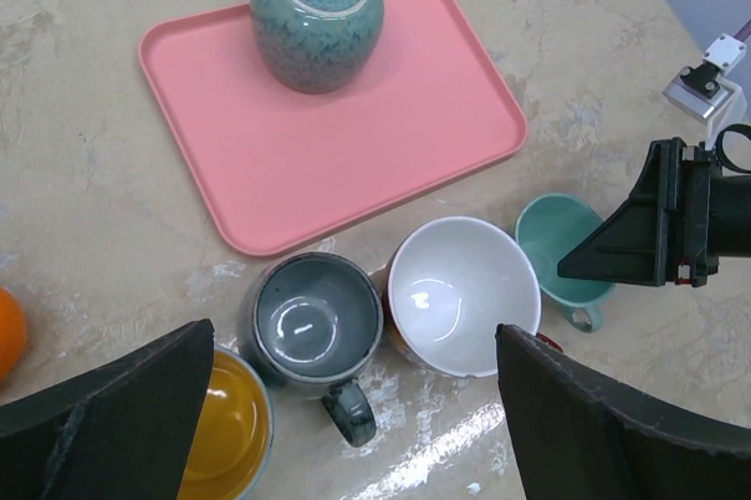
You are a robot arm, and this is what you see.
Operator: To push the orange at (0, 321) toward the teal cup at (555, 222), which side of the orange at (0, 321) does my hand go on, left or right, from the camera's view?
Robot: left
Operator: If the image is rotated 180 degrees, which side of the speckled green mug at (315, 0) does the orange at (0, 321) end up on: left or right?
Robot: right
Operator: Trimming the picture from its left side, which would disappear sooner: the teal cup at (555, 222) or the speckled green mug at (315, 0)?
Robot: the speckled green mug
